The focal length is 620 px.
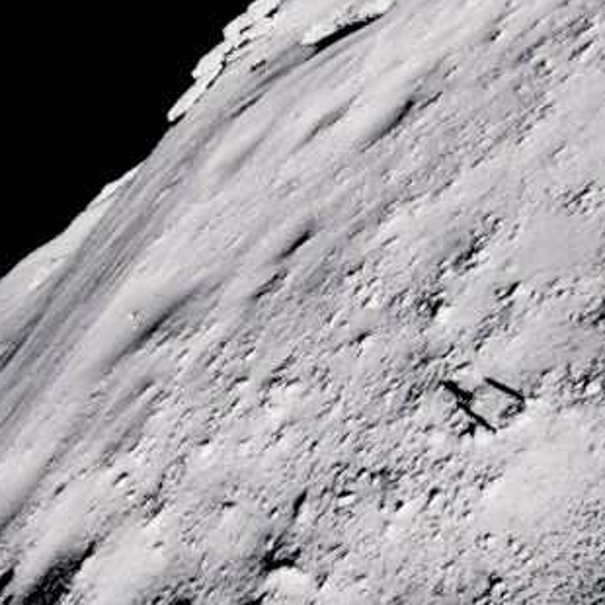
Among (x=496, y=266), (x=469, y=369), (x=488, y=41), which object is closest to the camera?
(x=469, y=369)

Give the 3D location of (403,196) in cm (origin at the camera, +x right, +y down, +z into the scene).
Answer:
(50, -57, 334)

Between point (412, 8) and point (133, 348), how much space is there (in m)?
4.39

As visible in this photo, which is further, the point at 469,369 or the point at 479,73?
the point at 479,73

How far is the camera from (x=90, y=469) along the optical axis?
11.7 feet

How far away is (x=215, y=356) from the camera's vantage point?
3.47 m

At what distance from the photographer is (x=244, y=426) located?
2794 millimetres

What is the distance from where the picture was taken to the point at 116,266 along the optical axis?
8.52 m

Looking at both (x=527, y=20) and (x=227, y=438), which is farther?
(x=527, y=20)

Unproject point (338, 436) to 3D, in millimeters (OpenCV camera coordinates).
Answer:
(112, 475, 2343)

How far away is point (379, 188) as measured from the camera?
3.66 m

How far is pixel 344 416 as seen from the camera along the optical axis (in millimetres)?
2394

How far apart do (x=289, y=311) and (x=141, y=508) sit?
119cm

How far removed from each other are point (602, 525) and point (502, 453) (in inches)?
13.0

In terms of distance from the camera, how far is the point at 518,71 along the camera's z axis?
3.69 meters

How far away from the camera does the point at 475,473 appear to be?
73.4 inches

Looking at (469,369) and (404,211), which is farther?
(404,211)

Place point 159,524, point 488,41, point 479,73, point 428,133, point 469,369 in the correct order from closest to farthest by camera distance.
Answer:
point 469,369 < point 159,524 < point 428,133 < point 479,73 < point 488,41

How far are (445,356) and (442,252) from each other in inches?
23.3

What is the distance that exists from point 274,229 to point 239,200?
125 centimetres

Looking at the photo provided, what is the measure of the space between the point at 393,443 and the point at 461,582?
1.74 ft

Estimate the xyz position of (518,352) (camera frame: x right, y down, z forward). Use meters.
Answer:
(0.64, 0.14, 2.06)

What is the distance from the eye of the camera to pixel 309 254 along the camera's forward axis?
3554 millimetres
